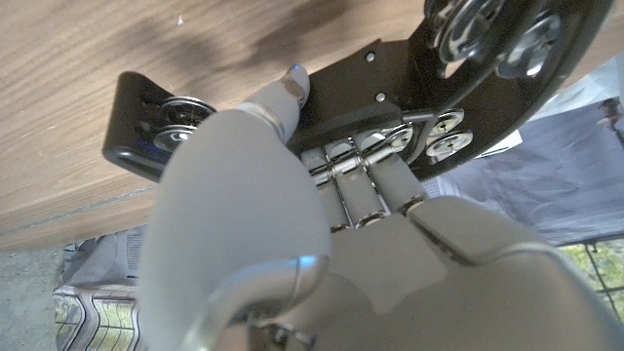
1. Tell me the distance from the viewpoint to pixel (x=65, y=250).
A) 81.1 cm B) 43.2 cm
A
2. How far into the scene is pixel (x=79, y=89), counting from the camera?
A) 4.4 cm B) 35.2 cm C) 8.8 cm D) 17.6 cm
D
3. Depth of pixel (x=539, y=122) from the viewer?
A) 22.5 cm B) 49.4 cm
B
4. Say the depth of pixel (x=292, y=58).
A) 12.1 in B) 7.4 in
B
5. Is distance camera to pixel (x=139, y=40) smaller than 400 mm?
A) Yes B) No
A
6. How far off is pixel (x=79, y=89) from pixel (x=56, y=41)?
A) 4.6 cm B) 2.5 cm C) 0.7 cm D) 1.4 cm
A
